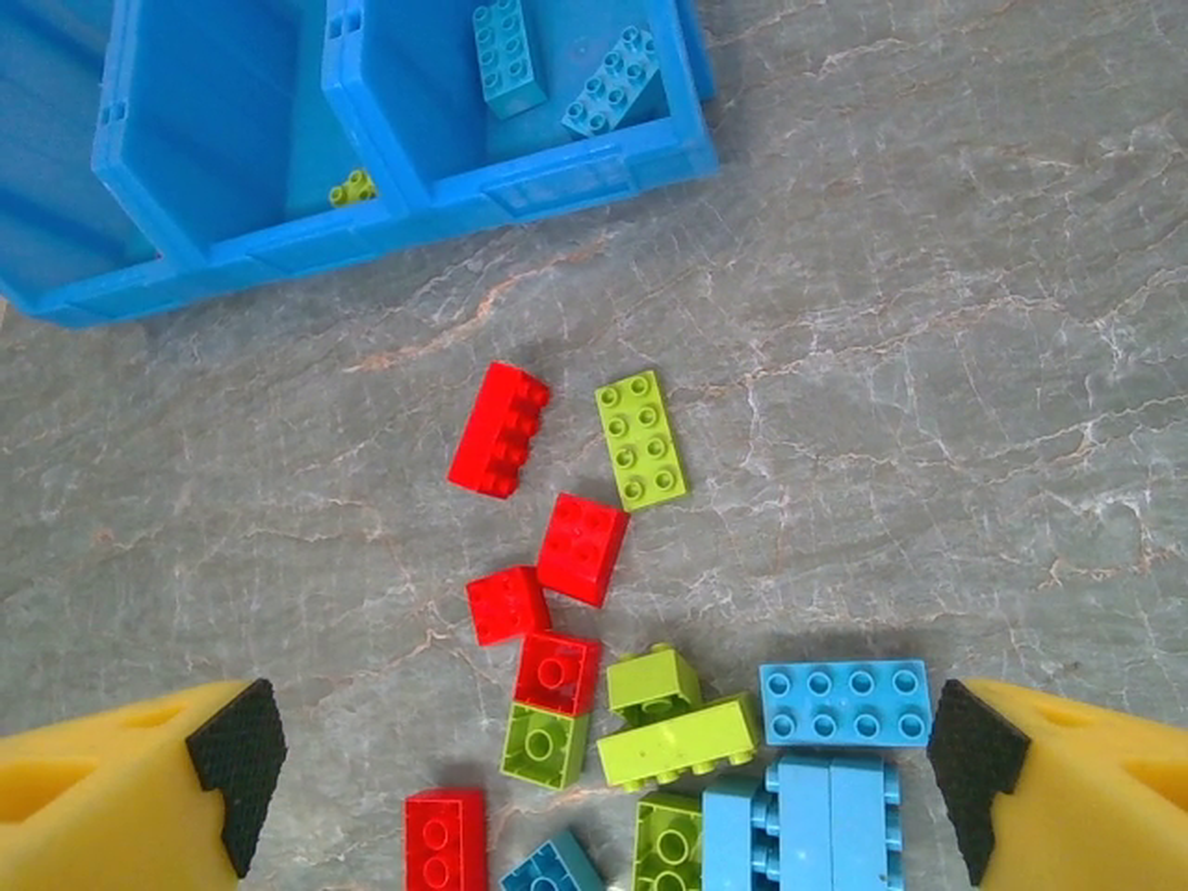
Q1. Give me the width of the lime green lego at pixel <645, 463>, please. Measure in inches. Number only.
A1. 1.2

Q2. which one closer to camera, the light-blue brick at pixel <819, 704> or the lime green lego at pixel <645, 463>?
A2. light-blue brick

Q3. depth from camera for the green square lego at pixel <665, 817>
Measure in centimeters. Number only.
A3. 30.8

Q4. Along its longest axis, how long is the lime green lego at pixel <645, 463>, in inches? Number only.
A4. 2.5

